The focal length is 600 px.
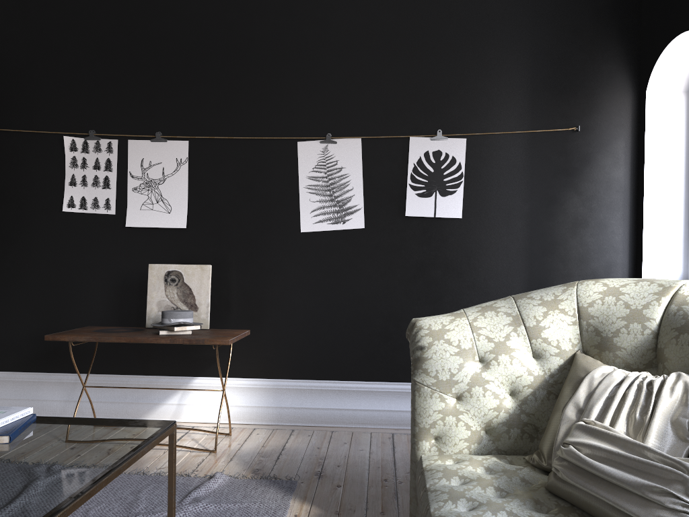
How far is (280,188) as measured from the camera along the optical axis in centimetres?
435

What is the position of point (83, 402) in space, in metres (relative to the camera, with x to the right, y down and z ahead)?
(-1.94, 0.98, 4.43)

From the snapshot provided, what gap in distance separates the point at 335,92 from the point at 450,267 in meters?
1.51

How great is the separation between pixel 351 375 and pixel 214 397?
1022 mm

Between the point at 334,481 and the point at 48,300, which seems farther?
the point at 48,300

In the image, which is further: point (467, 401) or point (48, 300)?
point (48, 300)

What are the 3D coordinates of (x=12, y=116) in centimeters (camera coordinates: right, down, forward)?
(-249, -115, 447)

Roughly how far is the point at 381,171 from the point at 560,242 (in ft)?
4.47

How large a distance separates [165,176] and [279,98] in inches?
40.0

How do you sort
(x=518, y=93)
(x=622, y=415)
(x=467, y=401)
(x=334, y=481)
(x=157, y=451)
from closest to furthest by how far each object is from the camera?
(x=622, y=415)
(x=467, y=401)
(x=334, y=481)
(x=157, y=451)
(x=518, y=93)

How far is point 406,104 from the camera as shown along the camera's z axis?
4.29m

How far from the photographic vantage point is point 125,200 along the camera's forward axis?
4.42 m

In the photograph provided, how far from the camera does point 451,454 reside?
2.33m

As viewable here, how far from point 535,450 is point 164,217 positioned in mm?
3102

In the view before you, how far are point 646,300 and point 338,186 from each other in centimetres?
248

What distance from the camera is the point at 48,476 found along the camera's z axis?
1.67 meters

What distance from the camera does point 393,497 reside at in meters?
3.01

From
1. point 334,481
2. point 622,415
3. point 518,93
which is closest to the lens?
point 622,415

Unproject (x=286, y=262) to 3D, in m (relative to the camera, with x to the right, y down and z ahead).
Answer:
(-0.42, -0.06, 4.35)

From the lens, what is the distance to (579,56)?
13.8 feet

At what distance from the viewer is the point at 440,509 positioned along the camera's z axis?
1.83 meters

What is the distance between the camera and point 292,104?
4.34m
